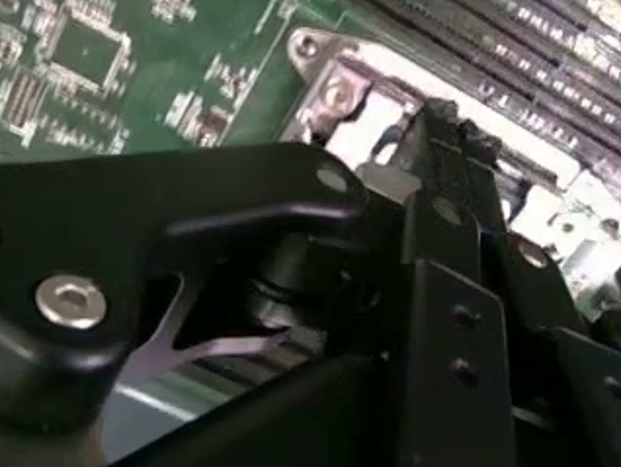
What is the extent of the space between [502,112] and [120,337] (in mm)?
138

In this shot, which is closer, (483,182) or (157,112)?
(483,182)

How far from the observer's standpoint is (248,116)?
0.198 metres

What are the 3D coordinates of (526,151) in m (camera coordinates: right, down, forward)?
(0.055, -0.021, 0.194)

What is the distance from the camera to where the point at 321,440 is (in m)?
0.076

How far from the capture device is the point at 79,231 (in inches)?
3.26

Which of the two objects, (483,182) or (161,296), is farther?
(483,182)

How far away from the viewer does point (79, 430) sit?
75mm

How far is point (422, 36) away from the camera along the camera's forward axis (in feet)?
0.590

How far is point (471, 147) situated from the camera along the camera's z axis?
0.150m

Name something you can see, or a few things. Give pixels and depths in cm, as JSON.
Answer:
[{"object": "socket", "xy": [348, 98], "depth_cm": 18.6}]

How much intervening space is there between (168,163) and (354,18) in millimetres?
96

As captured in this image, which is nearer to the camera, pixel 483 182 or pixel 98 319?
pixel 98 319

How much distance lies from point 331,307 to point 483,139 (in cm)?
6.3

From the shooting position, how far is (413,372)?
7.8 centimetres

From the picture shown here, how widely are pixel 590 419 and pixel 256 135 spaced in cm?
13.4

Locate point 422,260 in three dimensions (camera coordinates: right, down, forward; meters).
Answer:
(0.015, 0.003, 0.099)

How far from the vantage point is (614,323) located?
4.49 inches
